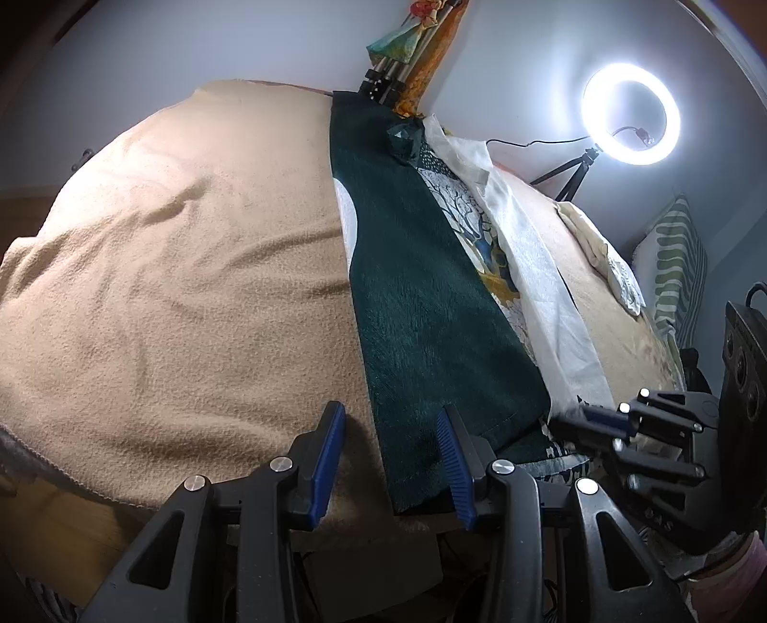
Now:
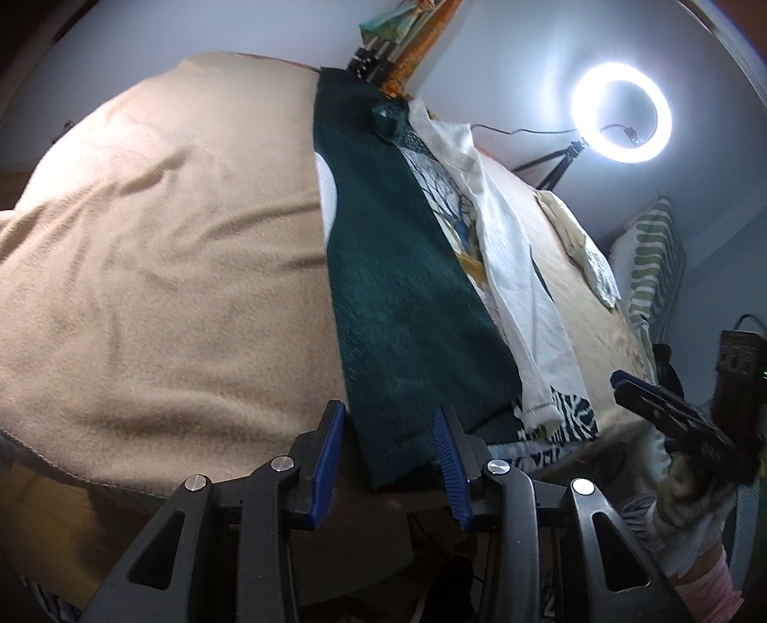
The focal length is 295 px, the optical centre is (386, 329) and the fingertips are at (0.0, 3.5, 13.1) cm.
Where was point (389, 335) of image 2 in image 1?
[416, 358]
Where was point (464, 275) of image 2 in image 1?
[488, 293]
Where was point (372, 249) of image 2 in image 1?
[395, 273]
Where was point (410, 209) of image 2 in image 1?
[430, 230]
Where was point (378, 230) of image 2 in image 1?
[400, 253]
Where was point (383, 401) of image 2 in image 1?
[409, 424]
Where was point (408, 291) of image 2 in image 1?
[432, 313]
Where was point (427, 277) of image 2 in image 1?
[451, 297]
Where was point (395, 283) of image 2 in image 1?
[419, 306]
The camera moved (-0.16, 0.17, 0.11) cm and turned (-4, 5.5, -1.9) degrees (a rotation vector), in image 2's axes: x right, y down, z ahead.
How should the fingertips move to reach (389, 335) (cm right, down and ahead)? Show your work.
Match in image 1: (416, 358)
Lens distortion: small
Without the rotation = (416, 358) rotated by (4, -5.5, 1.9) degrees = (387, 338)
Shift in y = 338 - 335 = 3 px, too small to triangulate
Depth ~ 14.7 cm
Right of the camera = (x - centre x) * depth / focal length = (389 - 386) * 14.7 / 295 = 0.1 cm
Down from the camera = (y - centre y) * depth / focal length = (335 - 329) * 14.7 / 295 = 0.3 cm
Offset = (right, down, depth) - fingertips = (0.1, 0.3, 14.7) - (0.0, 3.5, 13.1) = (0.1, -3.2, 1.6) cm
If I closed now, would that point be between the fingertips? no
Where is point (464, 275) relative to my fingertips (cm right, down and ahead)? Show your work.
Match in image 1: (488, 293)
Lens distortion: small
Without the rotation = (488, 293) rotated by (4, -5.5, 1.9) degrees = (460, 276)
Shift in x = 460 - 464 = -4 px, too small to triangulate
Depth ~ 20.0 cm
Right of the camera ~ 5.5 cm
Down from the camera ~ -3.8 cm
Offset = (right, down, depth) - fingertips = (5.5, -3.8, 20.0) - (0.0, 3.5, 13.1) = (5.5, -7.3, 6.9) cm
If I closed now, would that point be between the fingertips? no
